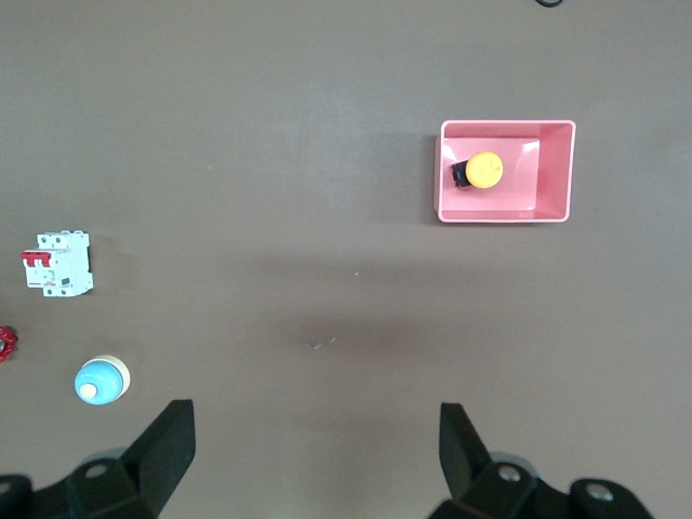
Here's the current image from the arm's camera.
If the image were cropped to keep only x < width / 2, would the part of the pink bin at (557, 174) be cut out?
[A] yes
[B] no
[A]
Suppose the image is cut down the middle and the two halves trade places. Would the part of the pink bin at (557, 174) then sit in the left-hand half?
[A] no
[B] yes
[B]
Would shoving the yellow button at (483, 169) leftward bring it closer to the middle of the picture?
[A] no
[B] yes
[B]
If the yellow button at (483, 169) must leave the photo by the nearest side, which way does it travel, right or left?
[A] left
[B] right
[B]
